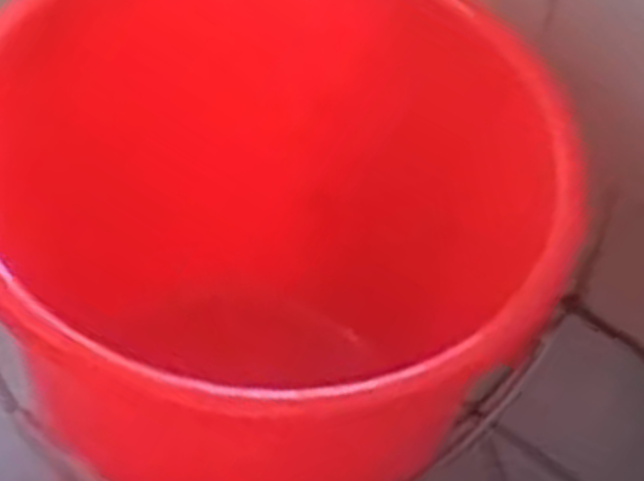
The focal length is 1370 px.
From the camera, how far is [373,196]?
826 mm

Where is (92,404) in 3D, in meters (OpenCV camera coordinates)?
(-0.118, 0.084, 0.693)

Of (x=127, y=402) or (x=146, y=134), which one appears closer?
(x=127, y=402)

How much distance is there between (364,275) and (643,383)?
0.20 metres

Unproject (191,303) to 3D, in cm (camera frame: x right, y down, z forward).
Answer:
(-8.7, 4.2, 91.0)

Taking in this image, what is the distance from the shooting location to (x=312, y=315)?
887mm

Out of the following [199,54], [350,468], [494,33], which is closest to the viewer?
[350,468]

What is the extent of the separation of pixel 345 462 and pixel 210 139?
0.28m

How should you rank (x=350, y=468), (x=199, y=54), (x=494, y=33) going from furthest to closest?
(x=199, y=54) > (x=494, y=33) > (x=350, y=468)

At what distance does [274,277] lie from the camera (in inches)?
34.90

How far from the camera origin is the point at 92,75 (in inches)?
32.49

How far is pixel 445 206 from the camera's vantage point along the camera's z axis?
31.57 inches

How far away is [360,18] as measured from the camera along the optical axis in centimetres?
75.9

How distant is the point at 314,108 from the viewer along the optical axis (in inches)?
31.99

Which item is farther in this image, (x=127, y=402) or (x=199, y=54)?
(x=199, y=54)

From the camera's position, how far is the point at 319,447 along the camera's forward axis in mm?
641

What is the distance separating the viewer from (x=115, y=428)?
2.251 ft

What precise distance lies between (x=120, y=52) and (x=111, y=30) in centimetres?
2.1

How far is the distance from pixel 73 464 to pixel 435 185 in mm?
264

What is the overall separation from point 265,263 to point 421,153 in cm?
14.6

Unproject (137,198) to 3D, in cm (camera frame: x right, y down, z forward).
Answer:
(-12.1, -2.8, 89.3)

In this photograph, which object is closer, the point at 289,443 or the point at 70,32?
the point at 289,443
